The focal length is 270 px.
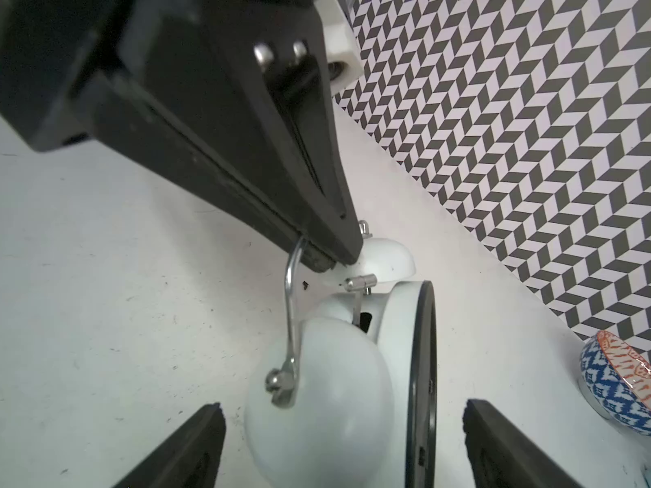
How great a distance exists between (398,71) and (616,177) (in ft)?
1.268

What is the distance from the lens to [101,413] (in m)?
0.131

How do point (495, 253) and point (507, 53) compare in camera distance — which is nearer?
point (507, 53)

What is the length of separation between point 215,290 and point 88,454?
104mm

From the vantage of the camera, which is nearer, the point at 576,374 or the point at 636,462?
the point at 636,462

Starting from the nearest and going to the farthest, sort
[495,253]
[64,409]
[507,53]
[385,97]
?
[64,409] → [507,53] → [495,253] → [385,97]

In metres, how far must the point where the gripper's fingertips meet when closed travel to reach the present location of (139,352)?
0.123

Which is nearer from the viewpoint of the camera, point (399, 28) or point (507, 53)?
point (507, 53)

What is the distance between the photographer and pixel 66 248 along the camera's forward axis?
17.6 cm

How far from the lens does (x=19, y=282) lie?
15.3 centimetres

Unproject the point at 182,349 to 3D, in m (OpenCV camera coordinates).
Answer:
(-0.089, 0.062, 0.166)

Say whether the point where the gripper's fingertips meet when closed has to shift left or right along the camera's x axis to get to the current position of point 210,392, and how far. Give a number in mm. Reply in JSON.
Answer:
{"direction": "left", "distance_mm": 66}

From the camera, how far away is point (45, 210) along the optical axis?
0.187 m

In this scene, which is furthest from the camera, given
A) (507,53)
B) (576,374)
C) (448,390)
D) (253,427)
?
(507,53)

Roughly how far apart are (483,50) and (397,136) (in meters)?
0.183

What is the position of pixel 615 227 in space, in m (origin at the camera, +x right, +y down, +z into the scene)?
(0.418, -0.022, 0.408)

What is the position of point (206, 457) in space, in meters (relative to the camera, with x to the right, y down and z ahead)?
(-0.039, 0.065, 0.087)

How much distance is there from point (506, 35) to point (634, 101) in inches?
7.54

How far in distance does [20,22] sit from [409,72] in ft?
1.998

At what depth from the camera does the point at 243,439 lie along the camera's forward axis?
5.93 inches

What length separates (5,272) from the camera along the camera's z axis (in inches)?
6.02

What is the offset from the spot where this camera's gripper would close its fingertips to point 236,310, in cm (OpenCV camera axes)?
(-6.4, -0.6, 10.7)

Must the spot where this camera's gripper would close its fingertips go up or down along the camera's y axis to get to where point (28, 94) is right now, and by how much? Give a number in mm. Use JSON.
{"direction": "up", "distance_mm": 81}

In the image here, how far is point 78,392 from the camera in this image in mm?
133

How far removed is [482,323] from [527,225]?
0.223 meters

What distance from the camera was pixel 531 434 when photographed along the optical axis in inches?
10.43

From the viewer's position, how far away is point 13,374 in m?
0.127
